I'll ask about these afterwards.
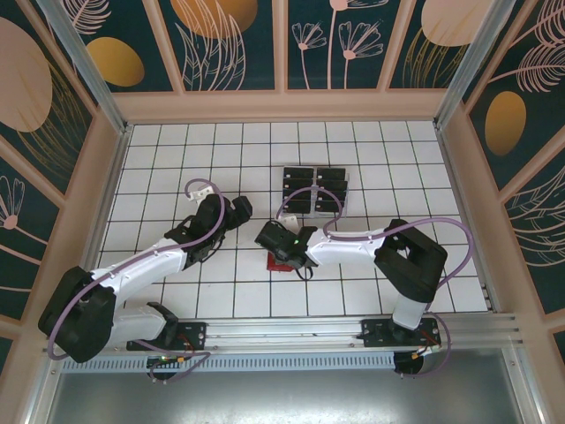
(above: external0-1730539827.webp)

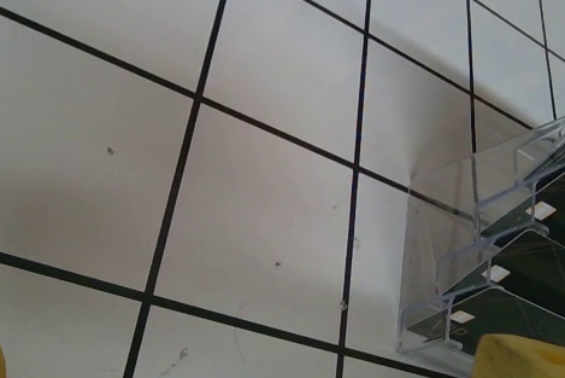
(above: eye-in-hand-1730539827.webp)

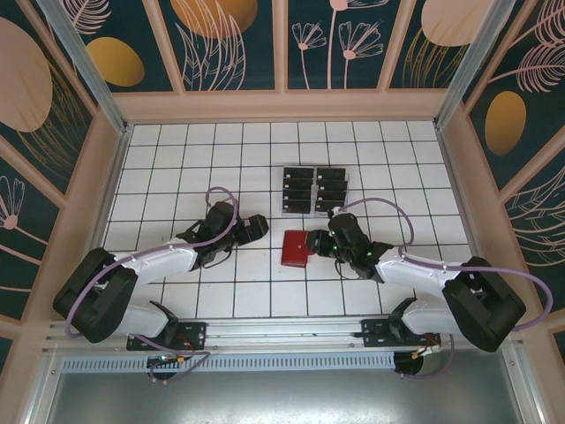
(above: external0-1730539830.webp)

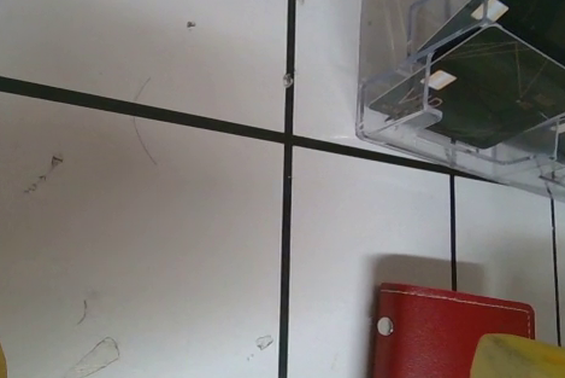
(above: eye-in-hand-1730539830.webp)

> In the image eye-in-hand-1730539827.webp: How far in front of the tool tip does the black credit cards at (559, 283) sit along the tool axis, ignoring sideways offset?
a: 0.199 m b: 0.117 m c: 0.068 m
b
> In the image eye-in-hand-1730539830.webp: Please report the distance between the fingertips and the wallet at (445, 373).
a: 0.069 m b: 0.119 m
b
